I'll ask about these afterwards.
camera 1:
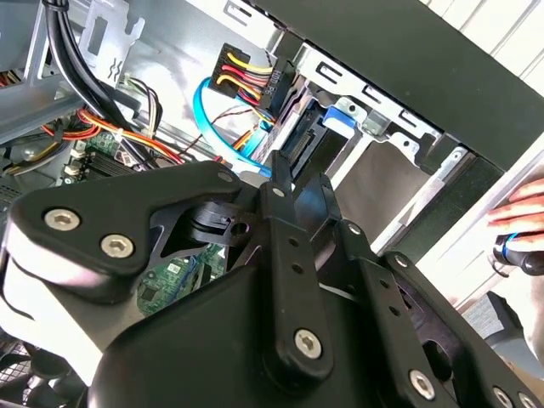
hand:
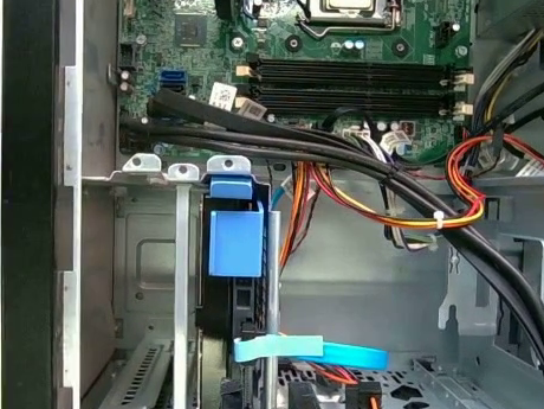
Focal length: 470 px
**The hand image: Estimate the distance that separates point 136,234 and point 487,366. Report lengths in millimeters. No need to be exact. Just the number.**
253

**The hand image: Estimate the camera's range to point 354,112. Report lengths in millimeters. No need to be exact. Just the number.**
321

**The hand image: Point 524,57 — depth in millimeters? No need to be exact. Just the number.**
327

